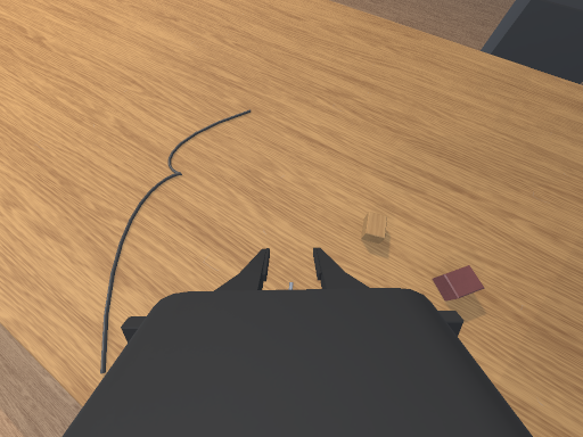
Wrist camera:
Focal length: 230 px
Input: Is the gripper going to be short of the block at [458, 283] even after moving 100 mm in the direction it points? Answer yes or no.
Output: no
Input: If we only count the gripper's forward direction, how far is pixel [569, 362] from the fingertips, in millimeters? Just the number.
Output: 27
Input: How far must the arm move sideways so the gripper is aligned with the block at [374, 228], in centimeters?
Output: 10 to the right
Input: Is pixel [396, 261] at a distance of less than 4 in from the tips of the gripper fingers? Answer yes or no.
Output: no
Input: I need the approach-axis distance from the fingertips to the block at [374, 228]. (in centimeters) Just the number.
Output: 12
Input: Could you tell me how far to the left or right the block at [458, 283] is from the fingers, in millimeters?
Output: 182 to the right
